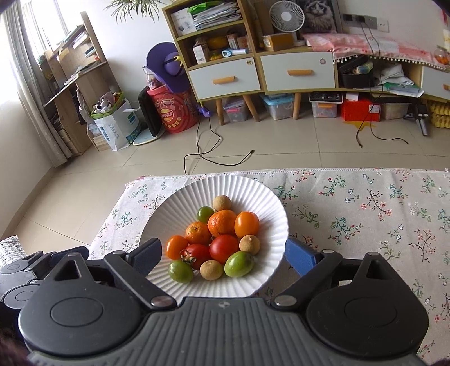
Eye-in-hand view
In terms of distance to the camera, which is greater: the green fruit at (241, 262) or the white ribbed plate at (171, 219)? The white ribbed plate.
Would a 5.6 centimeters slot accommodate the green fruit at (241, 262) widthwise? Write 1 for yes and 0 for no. 1
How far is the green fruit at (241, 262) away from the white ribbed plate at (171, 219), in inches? 5.6 inches.
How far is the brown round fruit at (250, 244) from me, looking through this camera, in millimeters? 219 millimeters.
